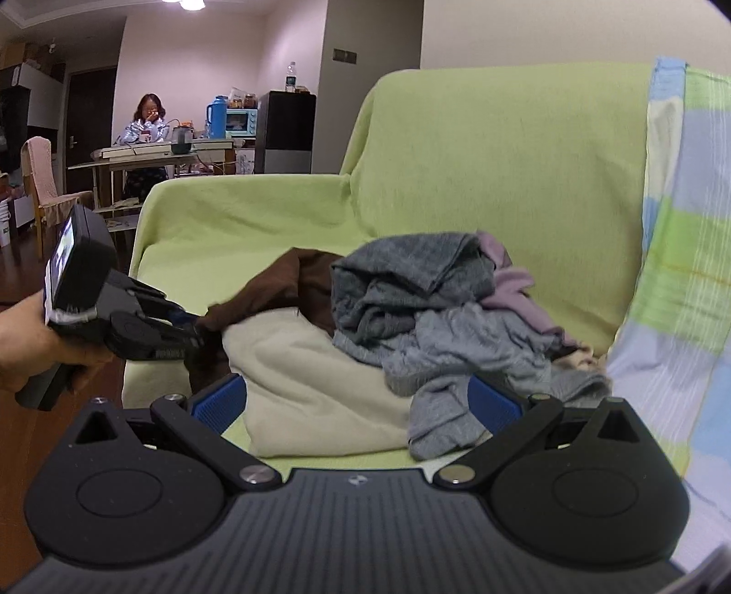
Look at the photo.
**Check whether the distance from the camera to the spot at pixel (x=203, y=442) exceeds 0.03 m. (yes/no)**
Yes.

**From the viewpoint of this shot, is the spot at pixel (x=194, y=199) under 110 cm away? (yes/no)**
Yes.

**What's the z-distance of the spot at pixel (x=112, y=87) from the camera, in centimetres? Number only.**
215.7

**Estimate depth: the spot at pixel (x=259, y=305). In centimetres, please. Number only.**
35.9

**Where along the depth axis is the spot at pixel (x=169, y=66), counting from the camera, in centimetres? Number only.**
249.2

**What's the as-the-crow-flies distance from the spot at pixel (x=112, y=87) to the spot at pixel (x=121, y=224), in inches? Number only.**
70.1

